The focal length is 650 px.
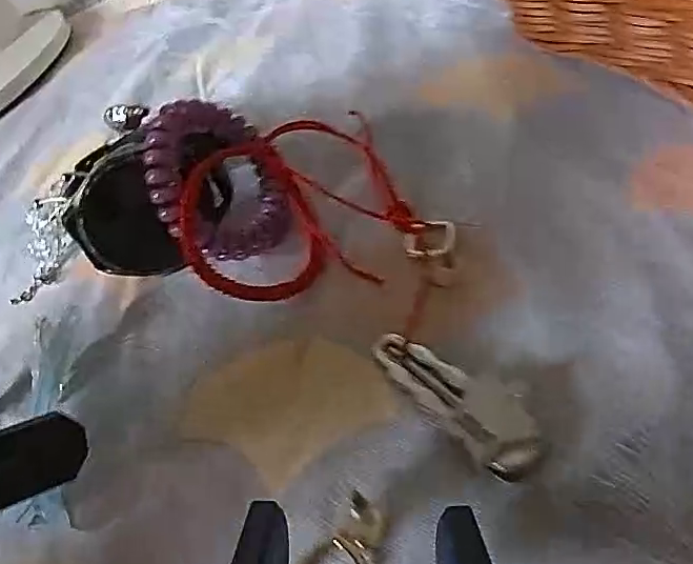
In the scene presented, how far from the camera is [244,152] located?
0.201 m

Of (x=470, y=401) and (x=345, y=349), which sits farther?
(x=345, y=349)

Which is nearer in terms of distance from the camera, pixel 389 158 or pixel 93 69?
pixel 389 158

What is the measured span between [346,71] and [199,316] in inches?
5.28

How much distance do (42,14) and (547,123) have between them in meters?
0.406

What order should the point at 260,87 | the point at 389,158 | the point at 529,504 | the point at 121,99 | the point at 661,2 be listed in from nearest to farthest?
the point at 529,504, the point at 661,2, the point at 389,158, the point at 260,87, the point at 121,99

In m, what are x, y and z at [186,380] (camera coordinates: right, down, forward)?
(-0.046, 0.028, 0.181)

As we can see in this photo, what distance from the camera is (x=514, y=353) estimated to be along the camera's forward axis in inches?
6.22

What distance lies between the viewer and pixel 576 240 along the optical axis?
0.580 ft

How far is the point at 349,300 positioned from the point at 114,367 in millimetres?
77

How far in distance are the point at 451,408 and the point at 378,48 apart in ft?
0.613

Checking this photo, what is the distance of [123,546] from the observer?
149mm

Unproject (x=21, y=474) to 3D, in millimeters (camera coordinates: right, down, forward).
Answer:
(-80, 45, 139)

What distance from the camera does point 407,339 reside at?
169 millimetres

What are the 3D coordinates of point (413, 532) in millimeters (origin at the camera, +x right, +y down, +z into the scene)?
(15, 55, 134)

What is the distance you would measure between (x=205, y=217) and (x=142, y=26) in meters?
0.246

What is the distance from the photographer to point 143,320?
0.664 feet

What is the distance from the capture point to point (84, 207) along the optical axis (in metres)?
0.192

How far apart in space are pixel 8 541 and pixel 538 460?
14.8cm

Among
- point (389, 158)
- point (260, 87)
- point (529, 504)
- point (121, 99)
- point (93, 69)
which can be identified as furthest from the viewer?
point (93, 69)

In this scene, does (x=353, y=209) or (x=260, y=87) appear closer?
(x=353, y=209)

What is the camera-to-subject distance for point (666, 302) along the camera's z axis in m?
0.155

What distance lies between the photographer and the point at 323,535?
0.457ft
